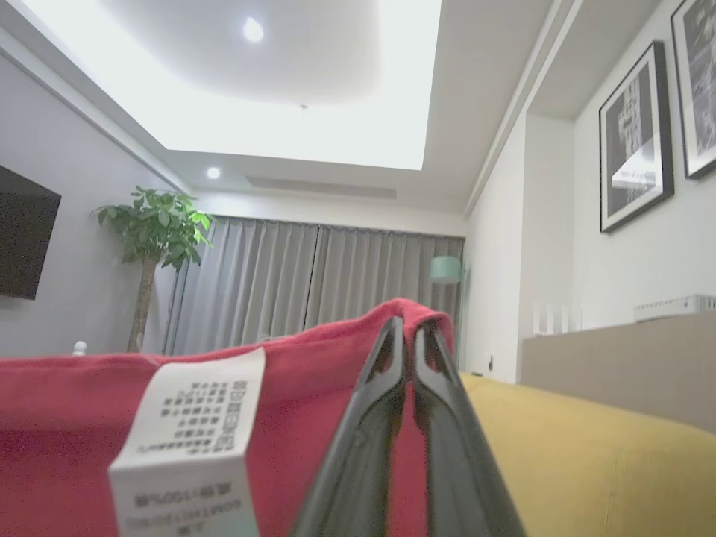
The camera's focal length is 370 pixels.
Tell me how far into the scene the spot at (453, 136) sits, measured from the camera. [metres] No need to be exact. 2.71m
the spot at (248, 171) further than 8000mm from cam no
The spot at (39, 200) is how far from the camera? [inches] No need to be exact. 101in
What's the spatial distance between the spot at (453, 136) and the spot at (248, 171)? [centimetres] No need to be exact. 212cm
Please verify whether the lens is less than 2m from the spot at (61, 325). no
